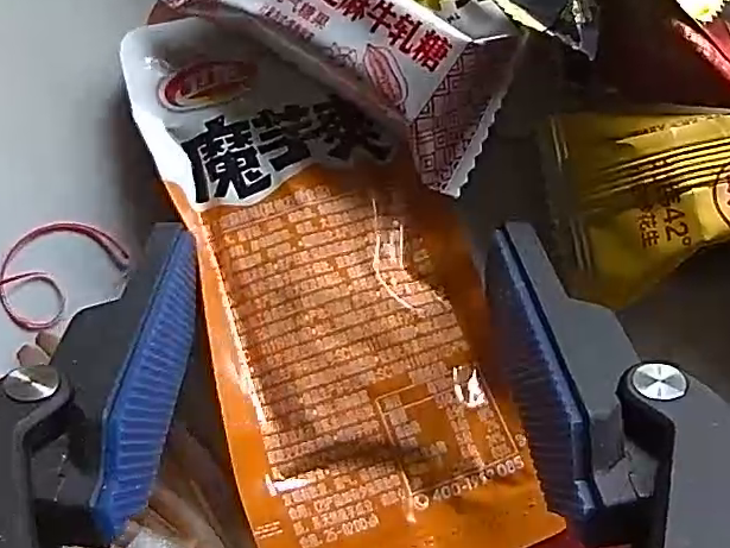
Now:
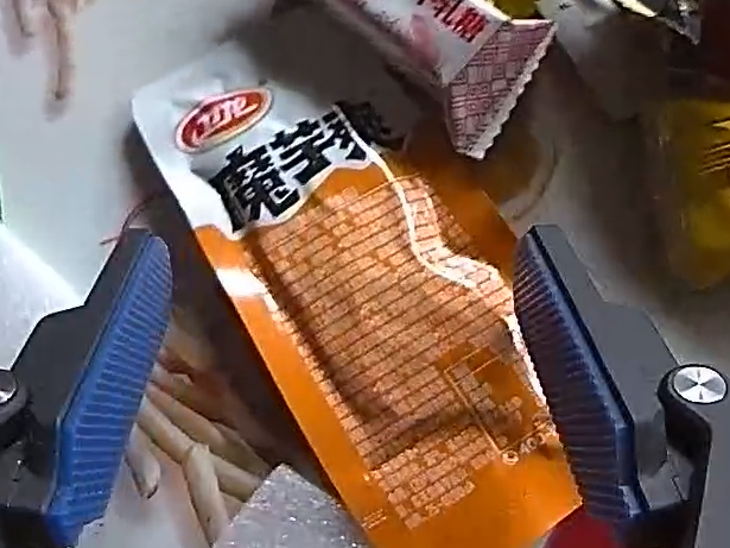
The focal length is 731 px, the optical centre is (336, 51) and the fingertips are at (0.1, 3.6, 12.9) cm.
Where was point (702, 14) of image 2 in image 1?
[598, 26]
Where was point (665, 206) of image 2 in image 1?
[565, 231]
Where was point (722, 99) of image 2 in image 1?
[625, 113]
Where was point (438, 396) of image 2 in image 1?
[362, 423]
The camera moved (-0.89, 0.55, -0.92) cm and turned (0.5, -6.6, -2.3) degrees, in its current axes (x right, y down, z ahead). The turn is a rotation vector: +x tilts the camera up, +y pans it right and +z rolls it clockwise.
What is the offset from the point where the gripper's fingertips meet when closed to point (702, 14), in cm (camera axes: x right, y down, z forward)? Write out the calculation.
Match in image 1: (598, 26)
Lens distortion: large, but it has little effect on this depth
Corrected for the turn = (598, 26) rotated by (-0.5, 6.6, 2.3) degrees = (698, 44)
Shift in y = 44 - 14 = 30 px
Pixels from centre = 44 - 51 = -7 px
Depth = (focal length · move down - pixels from centre · move ahead) / shift = (731 · 0.55 - (-7) · (-0.92)) / 30 = (402.05 - 6.44) / 30 = 395.61 / 30 = 13.2 cm
Right of the camera ≈ 7.3 cm
Down from the camera ≈ -0.7 cm
From the fingertips = (right, down, depth) - fingertips = (7.3, -0.7, 13.2) - (0.1, 3.6, 12.9) = (7.2, -4.3, 0.3) cm
Between the fingers? no
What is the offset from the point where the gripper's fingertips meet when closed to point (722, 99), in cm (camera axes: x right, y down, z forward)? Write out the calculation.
Match in image 1: (625, 113)
Lens distortion: large, but it has little effect on this depth
Corrected for the turn = (625, 113) rotated by (-0.5, 6.6, 2.3) degrees = (725, 137)
Shift in y = 137 - 99 = 38 px
Pixels from centre = 137 - 51 = 86 px
Depth = (focal length · move down - pixels from centre · move ahead) / shift = (731 · 0.55 - 86 · (-0.92)) / 38 = (402.05 - (-79.12)) / 38 = 481.17 / 38 = 12.7 cm
Right of the camera ≈ 7.5 cm
Down from the camera ≈ 0.9 cm
From the fingertips = (right, down, depth) - fingertips = (7.5, 0.9, 12.7) - (0.1, 3.6, 12.9) = (7.4, -2.7, -0.2) cm
Between the fingers? no
